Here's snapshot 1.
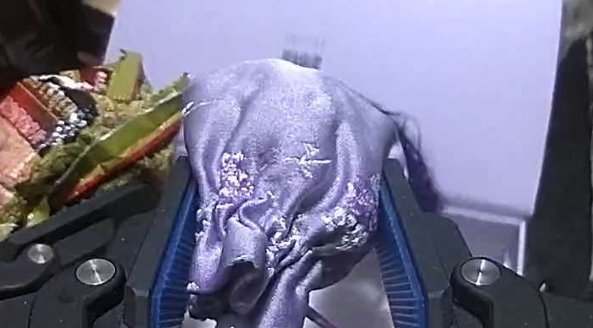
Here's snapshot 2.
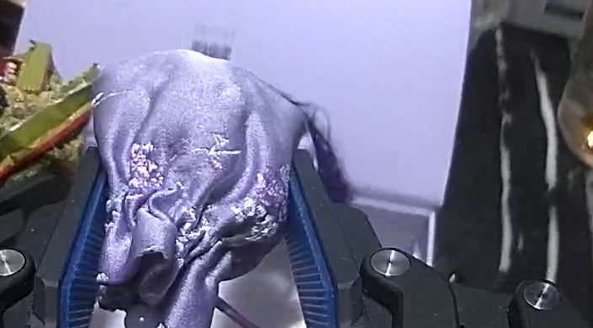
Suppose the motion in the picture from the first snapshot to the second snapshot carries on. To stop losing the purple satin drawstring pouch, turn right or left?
Left
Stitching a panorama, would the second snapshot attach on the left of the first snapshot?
No
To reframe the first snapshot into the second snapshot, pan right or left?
Right
